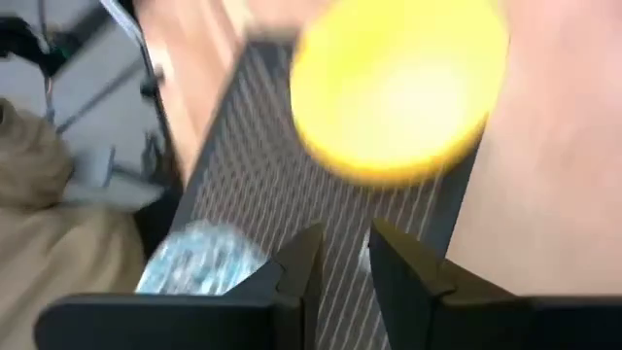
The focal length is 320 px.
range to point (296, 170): 25.5cm
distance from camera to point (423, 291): 6.3cm
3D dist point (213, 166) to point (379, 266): 24.0cm
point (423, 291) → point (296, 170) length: 19.8cm
